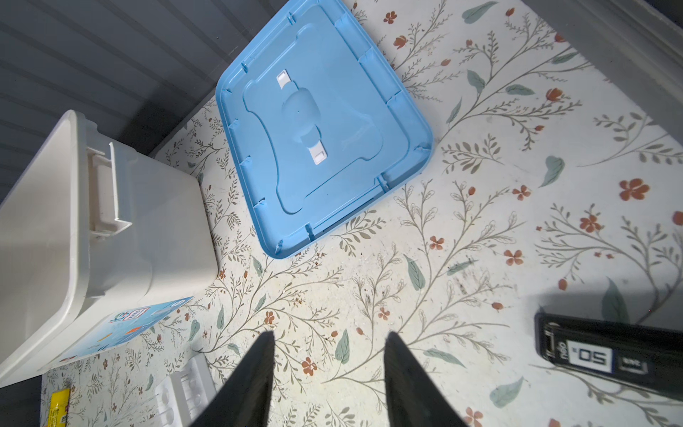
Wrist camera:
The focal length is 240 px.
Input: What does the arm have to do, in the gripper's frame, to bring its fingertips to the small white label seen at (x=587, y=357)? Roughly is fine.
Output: right by 7 in, down by 2 in and forward by 1 in
